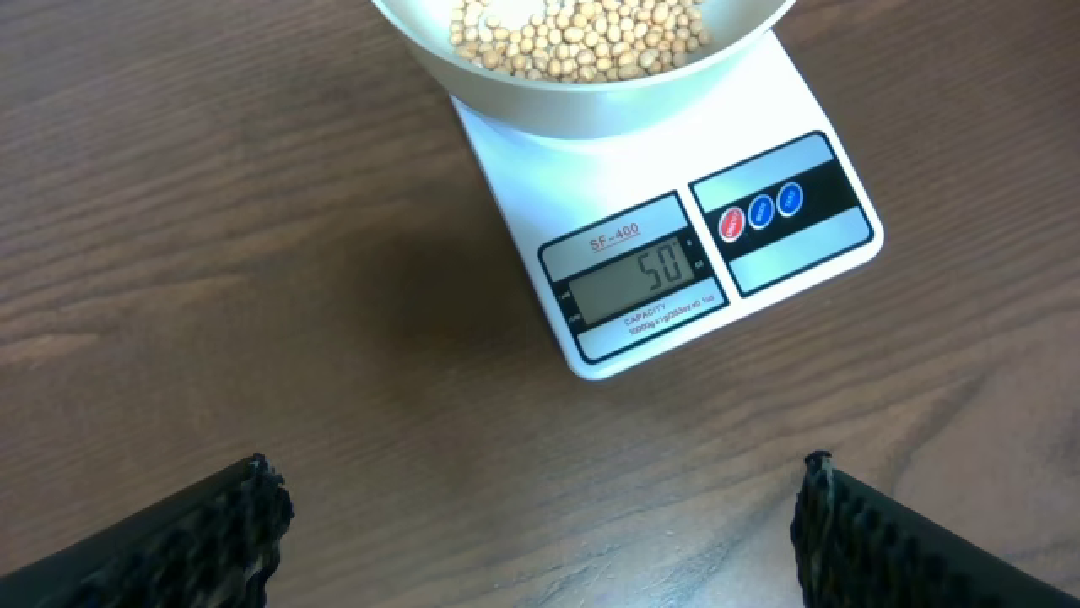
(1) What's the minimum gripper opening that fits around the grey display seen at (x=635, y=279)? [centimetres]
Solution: Something like 2.0 centimetres.
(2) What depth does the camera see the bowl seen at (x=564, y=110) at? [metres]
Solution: About 0.178 metres.
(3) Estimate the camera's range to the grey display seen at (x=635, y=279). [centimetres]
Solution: Estimated at 23.4 centimetres.
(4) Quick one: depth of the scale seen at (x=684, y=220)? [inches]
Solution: Roughly 9.3 inches.
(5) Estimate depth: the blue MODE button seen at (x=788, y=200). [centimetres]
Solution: Depth: 23.9 centimetres.
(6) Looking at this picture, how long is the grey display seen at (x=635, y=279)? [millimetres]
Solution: I'd say 51 millimetres.
